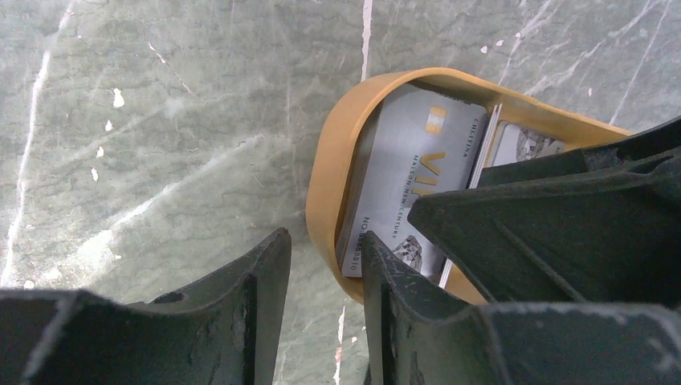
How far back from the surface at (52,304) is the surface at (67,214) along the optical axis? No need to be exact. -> 10 cm.
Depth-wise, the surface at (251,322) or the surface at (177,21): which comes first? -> The surface at (251,322).
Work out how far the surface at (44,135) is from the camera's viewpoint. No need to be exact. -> 12 cm.
